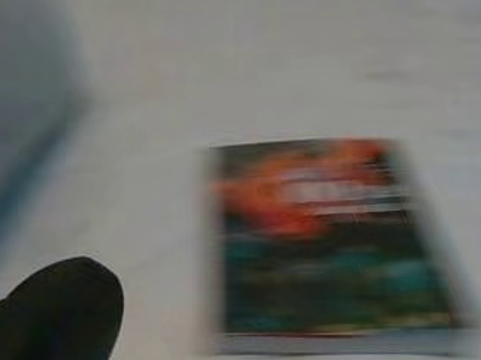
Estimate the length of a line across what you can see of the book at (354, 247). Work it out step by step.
Actual size: about 14.0 cm
Edge pixels: (217, 251), (438, 245)
Size in pixels = sqrt((438 - 217)^2 + (251 - 245)^2) = 221 px
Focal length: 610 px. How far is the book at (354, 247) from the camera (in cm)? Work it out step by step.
Distance = focal length * actual size / size in pixels = 610 * 14.0 / 221 = 38.6 cm
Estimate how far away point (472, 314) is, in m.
0.361
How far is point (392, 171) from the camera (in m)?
0.447
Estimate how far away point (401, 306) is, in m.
0.338
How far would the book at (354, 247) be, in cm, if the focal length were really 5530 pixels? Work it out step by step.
Distance = focal length * actual size / size in pixels = 5530 * 14.0 / 221 = 350.3 cm
